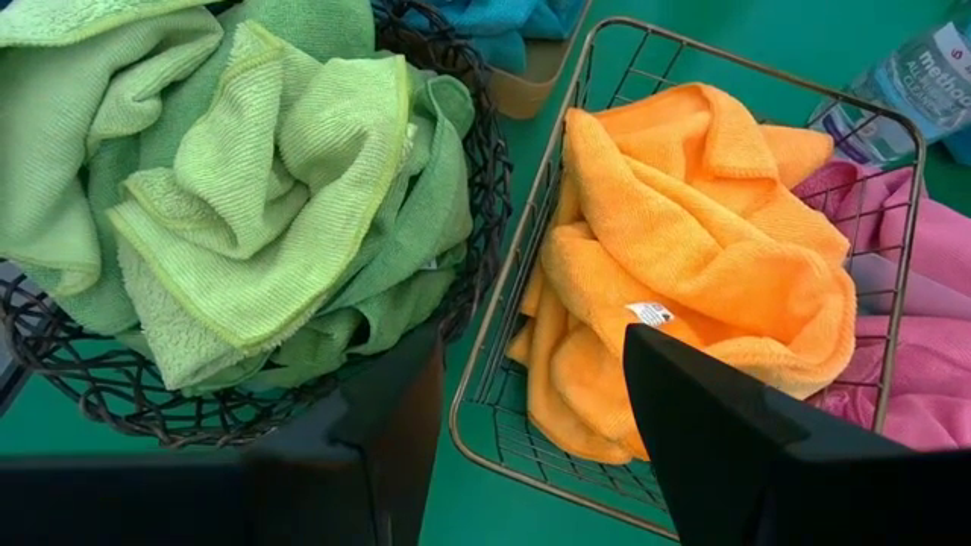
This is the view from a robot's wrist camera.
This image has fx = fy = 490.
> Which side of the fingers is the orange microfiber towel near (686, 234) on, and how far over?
Right: 11.2 cm.
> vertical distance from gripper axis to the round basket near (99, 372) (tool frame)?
Down: 10.2 cm.
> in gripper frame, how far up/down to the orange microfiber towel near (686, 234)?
Down: 2.8 cm.
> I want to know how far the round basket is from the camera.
28.9 cm.
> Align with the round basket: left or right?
Left.
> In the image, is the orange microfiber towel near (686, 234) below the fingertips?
No.
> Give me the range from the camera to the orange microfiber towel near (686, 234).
29.9 cm.
